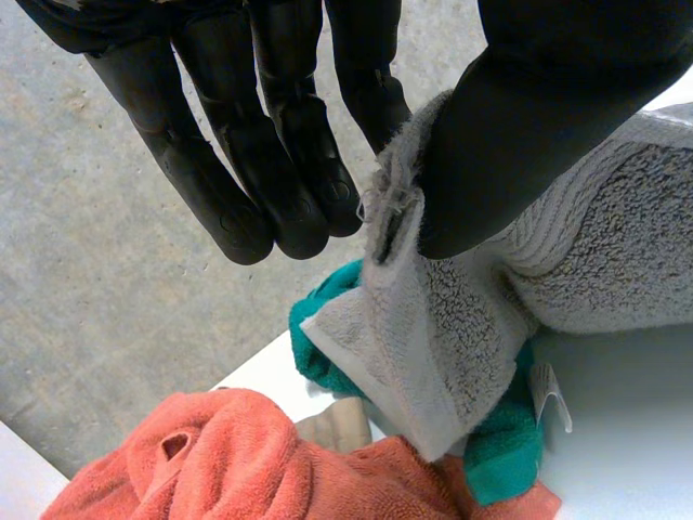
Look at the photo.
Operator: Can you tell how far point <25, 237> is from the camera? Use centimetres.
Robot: Estimated at 52.7 centimeters.
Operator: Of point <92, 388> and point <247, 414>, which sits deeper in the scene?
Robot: Point <92, 388>, it's more distant.
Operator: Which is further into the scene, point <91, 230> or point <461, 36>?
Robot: Point <461, 36> sits farther back.
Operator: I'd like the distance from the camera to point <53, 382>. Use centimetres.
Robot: That's 55.9 centimeters.
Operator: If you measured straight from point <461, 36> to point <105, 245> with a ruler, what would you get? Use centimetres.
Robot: approx 63.1 centimeters
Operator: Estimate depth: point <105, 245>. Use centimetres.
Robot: About 55.9 centimeters.
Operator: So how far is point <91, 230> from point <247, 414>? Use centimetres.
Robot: It comes to 39.8 centimeters.
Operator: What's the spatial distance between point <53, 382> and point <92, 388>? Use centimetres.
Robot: I'd say 4.7 centimeters.
